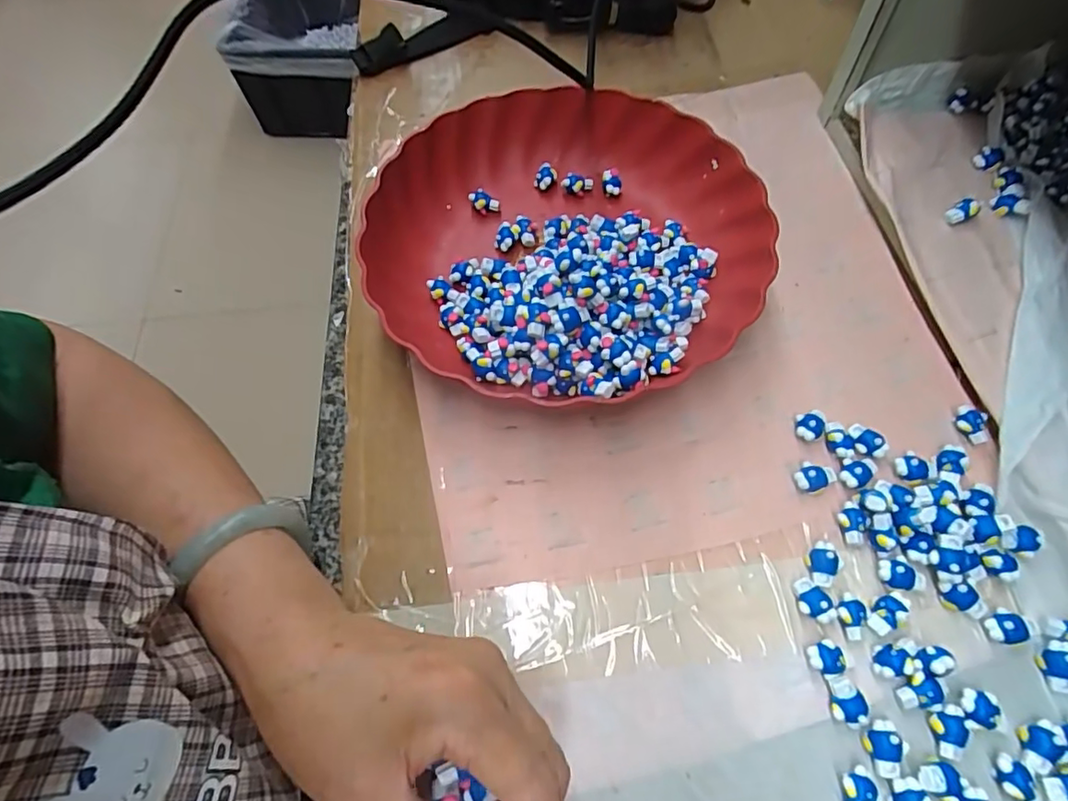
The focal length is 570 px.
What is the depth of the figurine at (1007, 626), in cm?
27.2
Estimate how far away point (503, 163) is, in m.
0.350
